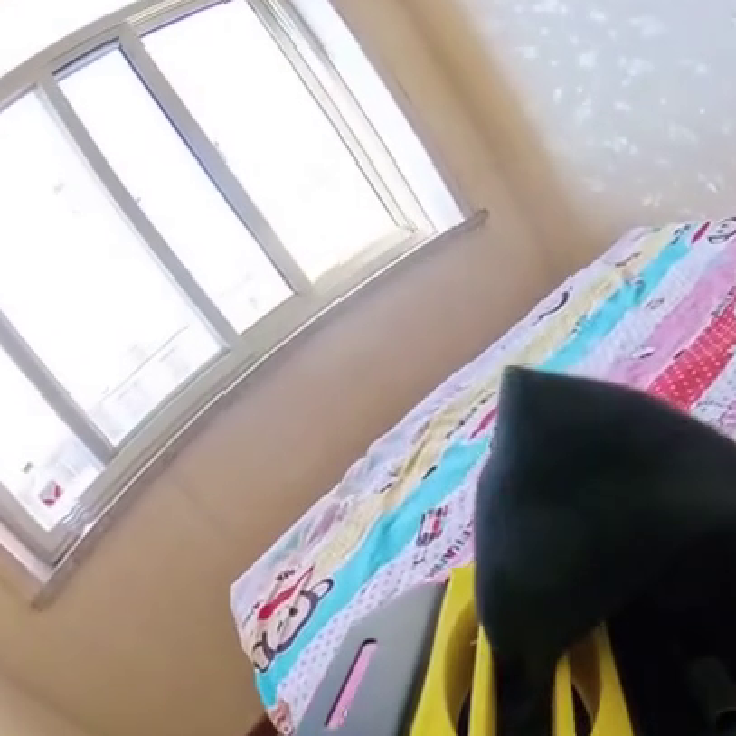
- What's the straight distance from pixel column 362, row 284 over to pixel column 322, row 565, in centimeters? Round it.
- 98 cm.
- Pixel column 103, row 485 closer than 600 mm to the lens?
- No.
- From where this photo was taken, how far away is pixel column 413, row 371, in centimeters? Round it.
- 164 cm.
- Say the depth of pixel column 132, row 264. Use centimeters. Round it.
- 157 cm.
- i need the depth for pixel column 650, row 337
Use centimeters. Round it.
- 87 cm.
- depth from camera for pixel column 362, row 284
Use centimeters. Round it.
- 162 cm.
